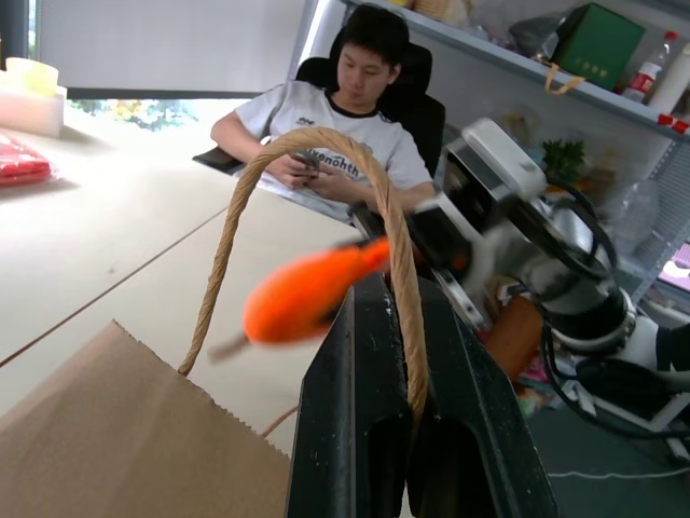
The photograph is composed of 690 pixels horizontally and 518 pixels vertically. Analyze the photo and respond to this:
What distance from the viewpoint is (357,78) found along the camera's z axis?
1.050 meters

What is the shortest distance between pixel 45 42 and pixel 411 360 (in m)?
1.114

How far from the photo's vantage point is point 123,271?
0.439 metres

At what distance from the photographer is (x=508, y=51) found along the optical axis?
4.140 feet

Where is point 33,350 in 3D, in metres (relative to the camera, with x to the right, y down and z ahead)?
(-0.230, 0.067, 0.313)

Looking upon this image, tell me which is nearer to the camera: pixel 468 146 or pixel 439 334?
pixel 439 334

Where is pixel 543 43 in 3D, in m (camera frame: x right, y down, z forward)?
(0.602, -0.651, 1.265)

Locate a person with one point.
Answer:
(335, 120)

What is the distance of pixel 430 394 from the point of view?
61mm

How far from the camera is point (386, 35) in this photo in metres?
1.004

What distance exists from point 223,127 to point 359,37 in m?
0.409

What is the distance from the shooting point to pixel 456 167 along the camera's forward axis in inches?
9.26

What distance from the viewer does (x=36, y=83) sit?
1.959ft

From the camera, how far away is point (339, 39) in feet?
3.517

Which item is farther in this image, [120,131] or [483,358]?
[120,131]

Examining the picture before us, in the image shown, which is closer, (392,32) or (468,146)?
(468,146)

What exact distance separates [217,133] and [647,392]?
41.67 inches

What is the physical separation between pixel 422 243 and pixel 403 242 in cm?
16.7
